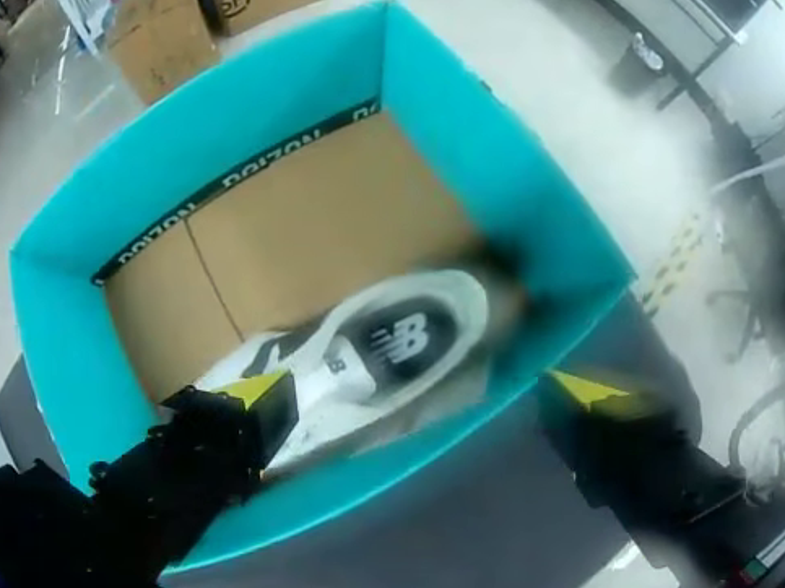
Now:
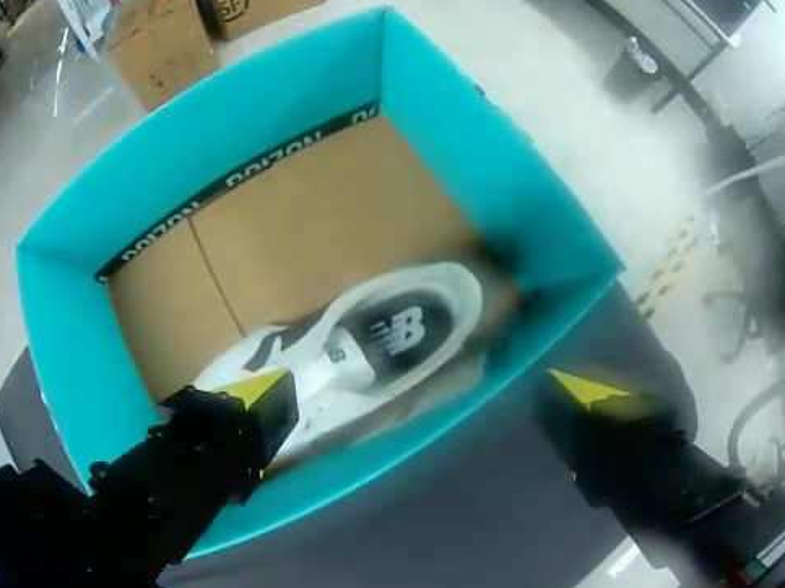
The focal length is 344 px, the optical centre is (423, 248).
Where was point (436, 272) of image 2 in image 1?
[440, 279]
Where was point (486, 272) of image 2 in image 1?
[492, 278]
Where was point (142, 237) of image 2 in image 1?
[138, 240]
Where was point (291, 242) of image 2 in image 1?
[290, 244]
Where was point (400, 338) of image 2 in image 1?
[403, 346]
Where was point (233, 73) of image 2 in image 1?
[231, 68]
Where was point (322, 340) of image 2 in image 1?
[322, 349]
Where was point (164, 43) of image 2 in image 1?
[165, 39]
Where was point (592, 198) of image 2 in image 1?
[597, 196]
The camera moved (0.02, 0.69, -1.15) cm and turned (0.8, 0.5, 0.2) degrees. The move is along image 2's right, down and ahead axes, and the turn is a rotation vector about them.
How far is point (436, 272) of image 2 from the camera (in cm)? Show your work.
Same point in image 1: (440, 279)
Lens distortion: small
Corrected for the turn = (440, 279) rotated by (-0.8, -0.5, -0.2) degrees = (437, 284)
Shift in y = 284 - 272 = 12 px
Pixels from centre = 284 - 248 = 36 px
Depth = (focal length * move down - pixels from centre * move ahead) / shift = (344 * 0.69 - 36 * (-1.15)) / 12 = (237.36 - (-41.4)) / 12 = 278.76 / 12 = 23.2 cm
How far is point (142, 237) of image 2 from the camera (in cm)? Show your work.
Same point in image 1: (138, 240)
Lens distortion: too large to triangulate
Estimated depth: about 27.6 cm
